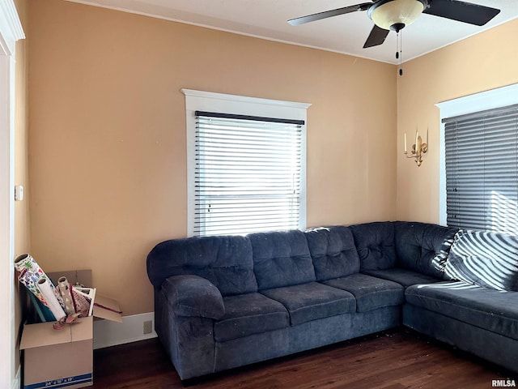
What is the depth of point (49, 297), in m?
2.490
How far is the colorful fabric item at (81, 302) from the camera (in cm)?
264.8
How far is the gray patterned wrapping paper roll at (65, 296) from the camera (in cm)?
260.2
